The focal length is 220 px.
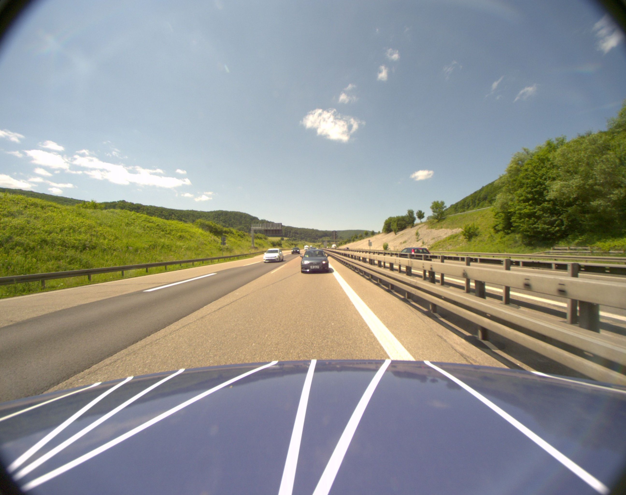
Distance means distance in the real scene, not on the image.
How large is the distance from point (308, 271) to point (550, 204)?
25203 mm

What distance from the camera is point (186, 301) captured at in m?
7.25

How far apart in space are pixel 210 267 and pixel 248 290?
44.7ft

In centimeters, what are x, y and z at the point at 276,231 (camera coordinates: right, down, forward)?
(-1158, -547, 6673)

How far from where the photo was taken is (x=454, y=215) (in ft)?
190

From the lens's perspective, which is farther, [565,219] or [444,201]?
[444,201]

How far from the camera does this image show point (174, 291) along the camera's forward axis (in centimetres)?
902

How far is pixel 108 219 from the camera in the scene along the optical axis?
2404 centimetres

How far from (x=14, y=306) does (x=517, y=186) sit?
3981 cm

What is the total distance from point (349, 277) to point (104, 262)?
1812 centimetres

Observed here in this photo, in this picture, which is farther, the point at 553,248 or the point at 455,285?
the point at 553,248

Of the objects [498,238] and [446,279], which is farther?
[498,238]

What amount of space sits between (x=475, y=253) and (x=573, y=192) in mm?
9975

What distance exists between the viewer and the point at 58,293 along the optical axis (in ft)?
31.4

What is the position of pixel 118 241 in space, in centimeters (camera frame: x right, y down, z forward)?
(-1799, -76, 2026)

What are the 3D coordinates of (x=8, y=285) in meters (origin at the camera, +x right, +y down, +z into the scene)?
(-12.01, 1.38, 8.63)

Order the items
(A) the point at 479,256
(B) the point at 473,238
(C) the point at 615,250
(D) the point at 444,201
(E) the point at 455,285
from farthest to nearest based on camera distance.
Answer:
(D) the point at 444,201
(B) the point at 473,238
(A) the point at 479,256
(C) the point at 615,250
(E) the point at 455,285

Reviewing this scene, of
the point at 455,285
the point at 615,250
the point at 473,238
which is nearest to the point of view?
the point at 455,285

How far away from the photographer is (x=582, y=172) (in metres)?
18.2

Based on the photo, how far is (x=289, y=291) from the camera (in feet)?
27.6

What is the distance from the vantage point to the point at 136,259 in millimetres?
18591

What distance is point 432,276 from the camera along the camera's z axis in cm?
427

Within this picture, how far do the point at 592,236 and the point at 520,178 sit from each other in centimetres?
854
